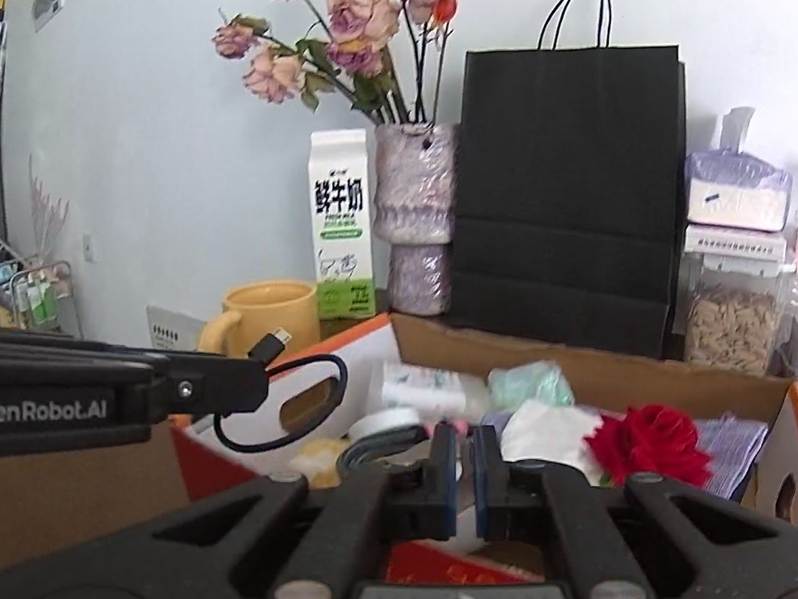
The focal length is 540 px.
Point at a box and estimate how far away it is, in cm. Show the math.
Location: (339, 176)
Endpoints: (336, 130), (345, 318)
Apparent size = sqrt((345 - 336)^2 + (318 - 130)^2) = 188 px
Real size ≈ 23.6 cm
Depth = focal length * real size / apparent size = 540 * 23.6 / 188 = 67.8 cm
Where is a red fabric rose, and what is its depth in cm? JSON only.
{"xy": [655, 437], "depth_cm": 21.6}
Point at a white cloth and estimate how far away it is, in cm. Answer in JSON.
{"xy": [540, 430], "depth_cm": 27.3}
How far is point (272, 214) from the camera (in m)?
0.915
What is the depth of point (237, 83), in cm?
88.8
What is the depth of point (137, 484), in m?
0.310
